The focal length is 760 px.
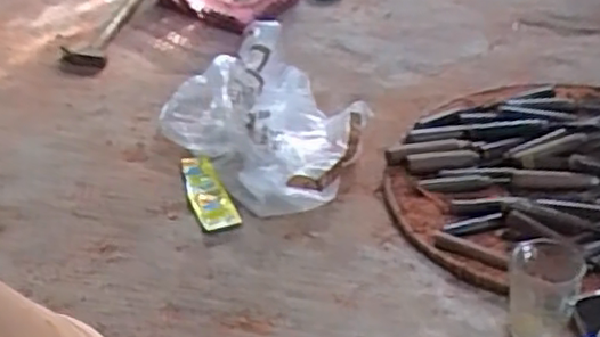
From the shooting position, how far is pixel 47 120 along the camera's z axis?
121.2 cm

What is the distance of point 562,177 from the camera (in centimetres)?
107.9

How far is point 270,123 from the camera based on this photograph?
1196 millimetres

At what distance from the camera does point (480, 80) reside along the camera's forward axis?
53.15 inches

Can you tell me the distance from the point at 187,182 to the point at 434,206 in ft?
1.17

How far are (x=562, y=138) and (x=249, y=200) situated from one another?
0.47m

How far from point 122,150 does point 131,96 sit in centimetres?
11.0

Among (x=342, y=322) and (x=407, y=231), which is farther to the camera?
(x=407, y=231)

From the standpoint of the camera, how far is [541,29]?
4.857 ft

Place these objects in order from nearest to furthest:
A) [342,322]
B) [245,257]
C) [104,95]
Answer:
1. [342,322]
2. [245,257]
3. [104,95]

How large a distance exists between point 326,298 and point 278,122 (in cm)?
33.4

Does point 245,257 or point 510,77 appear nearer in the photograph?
point 245,257

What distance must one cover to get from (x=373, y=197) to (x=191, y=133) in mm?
294

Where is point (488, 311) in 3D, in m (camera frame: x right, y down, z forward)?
(0.233, 0.177, 0.932)

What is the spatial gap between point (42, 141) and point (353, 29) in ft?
1.97

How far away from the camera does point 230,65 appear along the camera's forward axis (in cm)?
114.9

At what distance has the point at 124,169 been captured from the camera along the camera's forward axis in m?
1.15

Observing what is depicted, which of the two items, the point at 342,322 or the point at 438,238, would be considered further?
the point at 438,238

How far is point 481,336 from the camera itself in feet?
2.96

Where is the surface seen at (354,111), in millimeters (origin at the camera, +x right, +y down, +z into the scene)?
(81, -85, 1156)

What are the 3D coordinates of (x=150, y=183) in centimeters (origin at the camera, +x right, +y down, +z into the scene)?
(-22.0, 2.3, 111.6)

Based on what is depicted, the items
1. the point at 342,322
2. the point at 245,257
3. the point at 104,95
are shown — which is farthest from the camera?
the point at 104,95

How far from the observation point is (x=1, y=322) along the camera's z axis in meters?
0.22
